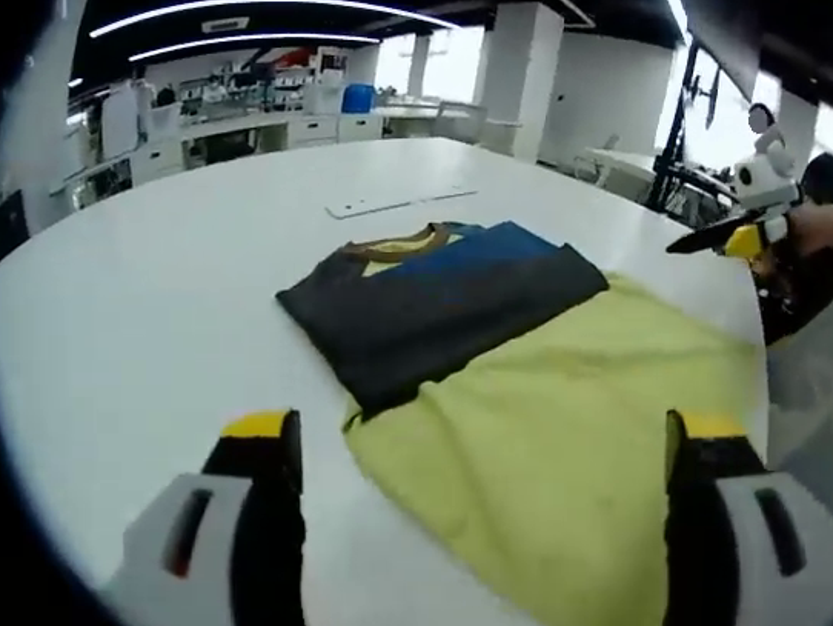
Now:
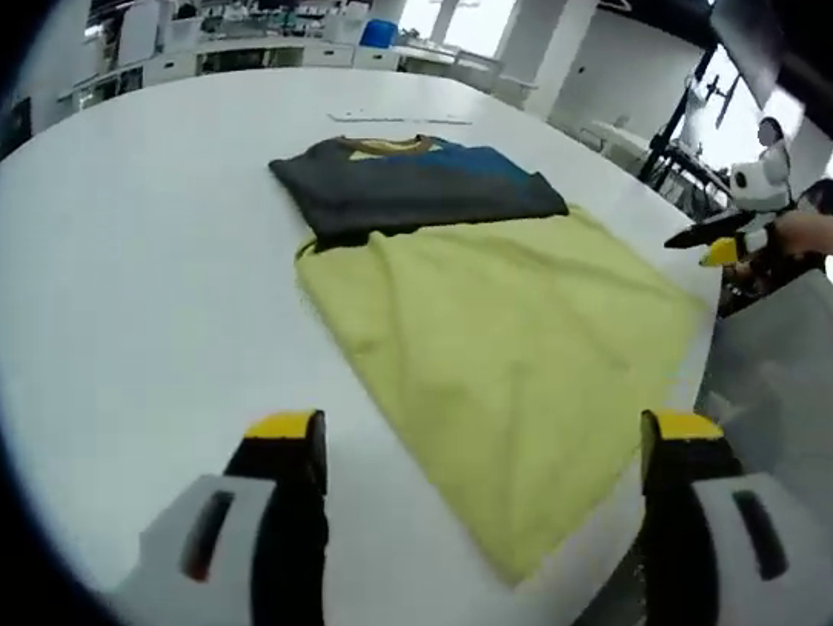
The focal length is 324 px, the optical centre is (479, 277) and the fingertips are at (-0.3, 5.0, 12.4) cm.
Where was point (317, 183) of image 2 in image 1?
[339, 324]
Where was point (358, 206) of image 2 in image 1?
[394, 350]
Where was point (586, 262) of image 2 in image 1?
[642, 348]
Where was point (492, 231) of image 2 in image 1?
[540, 340]
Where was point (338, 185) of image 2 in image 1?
[364, 323]
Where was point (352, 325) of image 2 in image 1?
[432, 506]
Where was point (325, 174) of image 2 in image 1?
[345, 309]
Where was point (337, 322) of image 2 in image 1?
[413, 506]
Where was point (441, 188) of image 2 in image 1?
[476, 297]
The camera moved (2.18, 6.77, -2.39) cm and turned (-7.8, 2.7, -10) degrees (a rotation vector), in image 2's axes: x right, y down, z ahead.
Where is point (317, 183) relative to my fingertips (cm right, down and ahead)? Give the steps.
Same point in image 1: (339, 324)
Lens distortion: too large to triangulate
Estimated depth ~ 26.5 cm
Right of the camera ~ -15.1 cm
Down from the camera ~ -8.7 cm
From the fingertips = (right, down, depth) - fingertips = (-15.1, -8.7, 26.5) - (-0.3, 5.0, 12.4) = (-14.8, -13.7, 14.1) cm
Is that point where the fingertips would close? no
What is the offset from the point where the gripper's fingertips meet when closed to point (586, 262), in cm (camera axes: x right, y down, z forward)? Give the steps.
Same point in image 1: (642, 348)
Lens distortion: too large to triangulate
Estimated depth ~ 31.4 cm
Right of the camera ~ 10.7 cm
Down from the camera ~ -1.6 cm
From the fingertips = (right, down, depth) - fingertips = (10.7, -1.6, 31.4) - (-0.3, 5.0, 12.4) = (11.0, -6.6, 19.0) cm
Is that point where the fingertips would close? no
